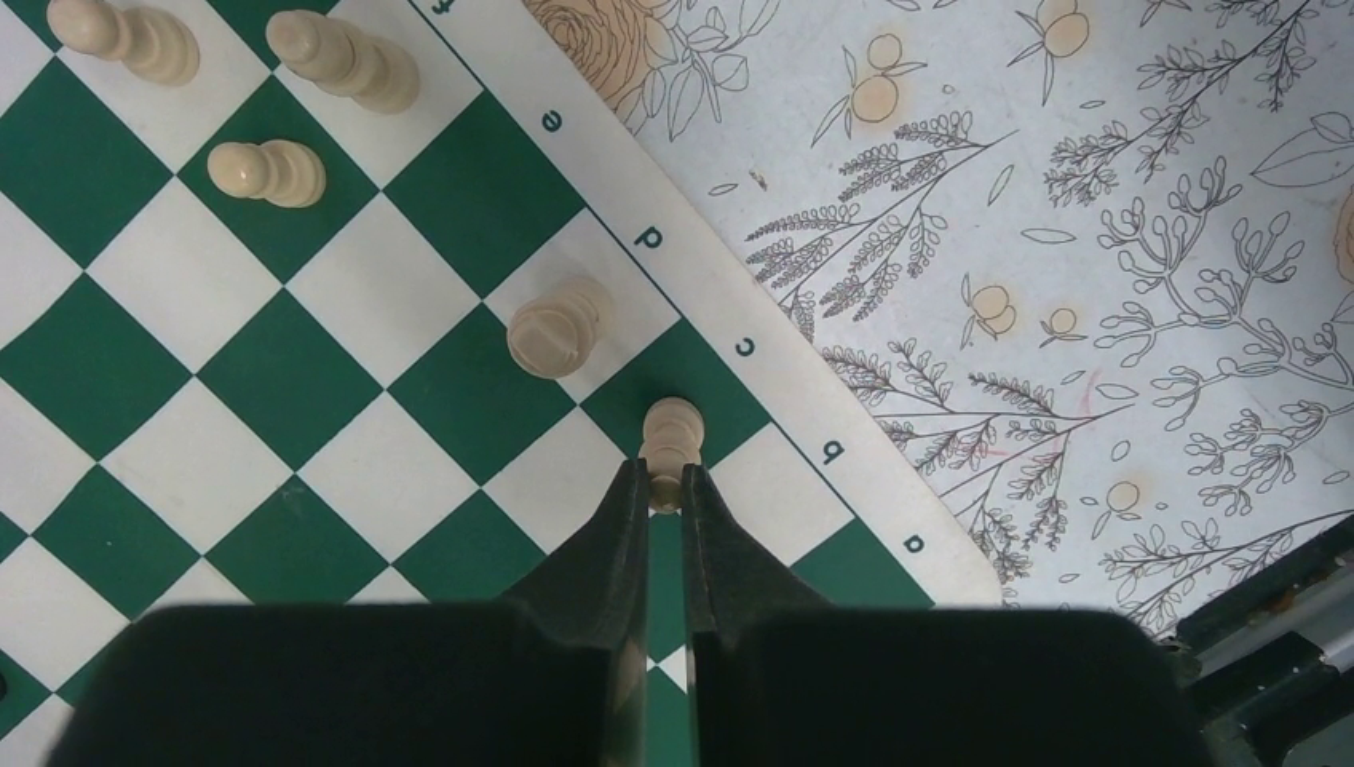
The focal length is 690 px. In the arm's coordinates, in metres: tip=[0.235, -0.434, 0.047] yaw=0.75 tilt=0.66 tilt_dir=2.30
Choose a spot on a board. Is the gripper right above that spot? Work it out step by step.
Board: pixel (285, 438)
Where the gripper would land: (670, 477)
Error right in the image ≈ -0.106 m
Error up in the image ≈ -0.004 m
Image right, in the arm's axes = (cos(yaw), sin(yaw)) = (cos(0.75), sin(0.75)) = (0.732, 0.682)
Image up, in the arm's axes = (-sin(yaw), cos(yaw)) = (-0.682, 0.732)
Move = error right × image right + error up × image up = -0.106 × (0.732, 0.682) + (-0.004) × (-0.682, 0.732) = (-0.075, -0.075) m
Target = tip + move = (0.235, -0.434) + (-0.075, -0.075) = (0.160, -0.509) m
Length of the move = √((-0.075)² + (-0.075)²) = 0.106 m
Lined up (within 0.02 m)? 0.106 ≥ 0.02, so no
